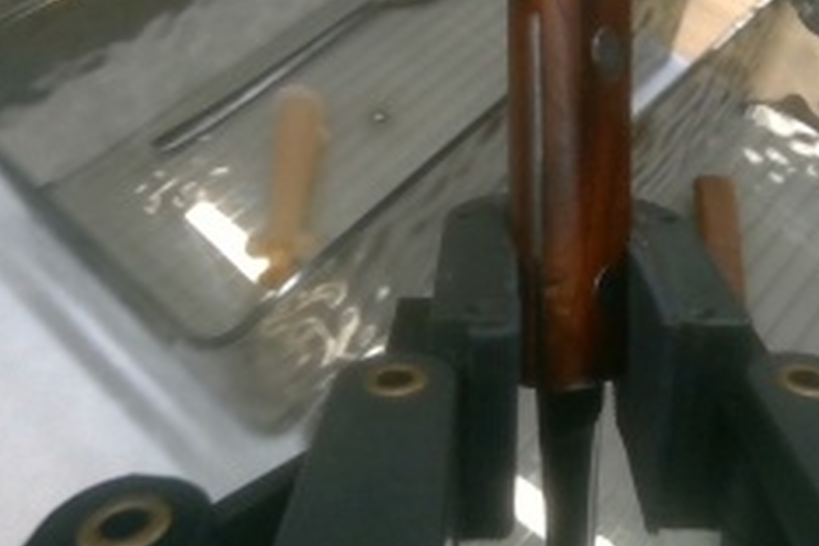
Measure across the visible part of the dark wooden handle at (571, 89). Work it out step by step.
Actual size ≈ 1.4 cm
Opposite edges: (509, 89), (631, 89)
Size in pixels = 631 - 509 = 122 px
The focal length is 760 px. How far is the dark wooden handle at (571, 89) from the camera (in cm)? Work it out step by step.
Distance from the camera = focal length × actual size / size in pixels = 760 × 1.4 / 122 = 8.7 cm
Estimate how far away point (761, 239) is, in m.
0.310
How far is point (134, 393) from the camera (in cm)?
26.0
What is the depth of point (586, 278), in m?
0.089
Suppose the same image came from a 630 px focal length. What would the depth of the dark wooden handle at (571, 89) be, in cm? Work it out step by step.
Distance from the camera = focal length × actual size / size in pixels = 630 × 1.4 / 122 = 7.2 cm
